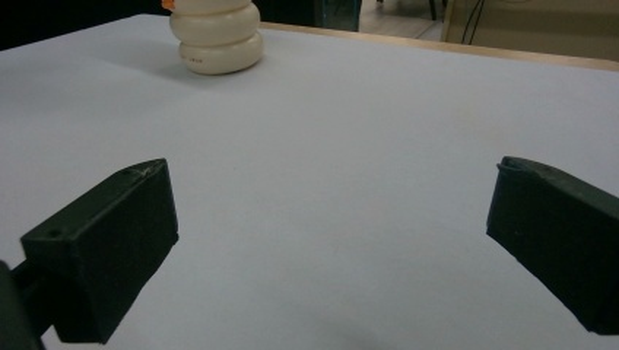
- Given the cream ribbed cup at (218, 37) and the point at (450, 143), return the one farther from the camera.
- I'd go with the cream ribbed cup at (218, 37).
